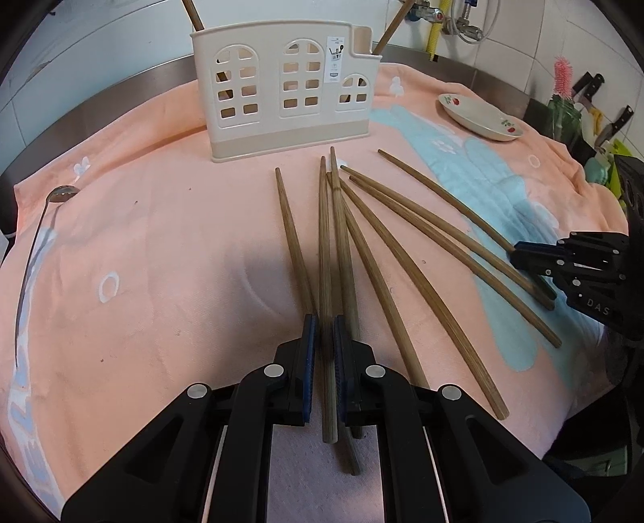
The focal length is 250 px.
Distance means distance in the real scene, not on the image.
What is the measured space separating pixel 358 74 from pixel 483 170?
0.196 metres

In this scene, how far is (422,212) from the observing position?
193 mm

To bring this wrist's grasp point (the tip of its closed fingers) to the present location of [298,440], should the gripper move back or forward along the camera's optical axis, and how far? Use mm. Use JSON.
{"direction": "back", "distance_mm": 33}

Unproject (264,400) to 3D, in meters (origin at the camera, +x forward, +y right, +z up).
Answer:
(0.062, -0.018, -0.041)

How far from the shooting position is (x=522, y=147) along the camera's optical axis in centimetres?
31.9

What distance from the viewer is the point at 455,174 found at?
9.57 inches

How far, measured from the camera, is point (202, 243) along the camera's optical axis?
16.4 centimetres

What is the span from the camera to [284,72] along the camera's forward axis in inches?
6.94

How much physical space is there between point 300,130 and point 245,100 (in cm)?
6.8

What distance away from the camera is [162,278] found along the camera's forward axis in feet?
0.474

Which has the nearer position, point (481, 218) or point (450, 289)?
point (450, 289)

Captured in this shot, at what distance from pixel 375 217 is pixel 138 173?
26.9cm

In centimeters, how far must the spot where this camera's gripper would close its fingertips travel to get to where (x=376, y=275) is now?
4.8

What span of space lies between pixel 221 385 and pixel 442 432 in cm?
10.6

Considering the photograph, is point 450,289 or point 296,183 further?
point 296,183

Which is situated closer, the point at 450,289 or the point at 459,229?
the point at 450,289

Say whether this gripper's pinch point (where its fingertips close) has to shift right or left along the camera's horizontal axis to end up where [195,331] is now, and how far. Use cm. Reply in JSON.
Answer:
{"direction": "left", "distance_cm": 7.5}

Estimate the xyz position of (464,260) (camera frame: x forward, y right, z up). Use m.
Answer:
(0.167, 0.106, 0.000)

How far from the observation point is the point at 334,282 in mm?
153

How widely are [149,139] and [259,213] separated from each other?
22.4 centimetres

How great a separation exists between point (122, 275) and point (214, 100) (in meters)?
0.170

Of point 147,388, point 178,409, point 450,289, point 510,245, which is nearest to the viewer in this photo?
point 178,409

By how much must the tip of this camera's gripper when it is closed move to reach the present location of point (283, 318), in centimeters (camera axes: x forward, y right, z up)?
(0.6, -2.3, 0.2)

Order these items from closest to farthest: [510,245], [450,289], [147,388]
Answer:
1. [147,388]
2. [450,289]
3. [510,245]

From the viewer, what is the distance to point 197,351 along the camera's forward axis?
0.119 metres

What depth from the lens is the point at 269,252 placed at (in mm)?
163

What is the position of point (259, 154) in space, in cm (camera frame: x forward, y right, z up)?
(23.6, -6.8, 11.0)
